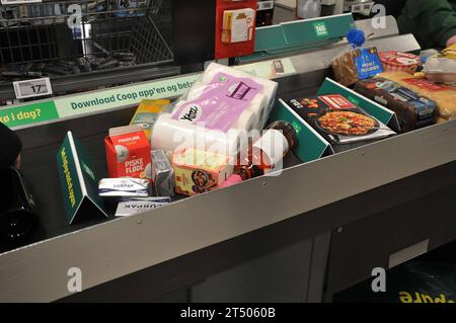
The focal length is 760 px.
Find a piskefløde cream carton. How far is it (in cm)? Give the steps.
Pixel: (128, 153)
Edges: (121, 127), (135, 177)
Span in the image = √((135 - 121)² + (177 - 127)²) = 52 px
Actual span ≈ 15.0 cm
Distance = focal length · actual span / span in the image = 760 · 15.0 / 52 = 219.2 cm
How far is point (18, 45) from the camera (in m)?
2.68
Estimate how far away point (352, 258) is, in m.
2.71
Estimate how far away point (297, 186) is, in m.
2.16
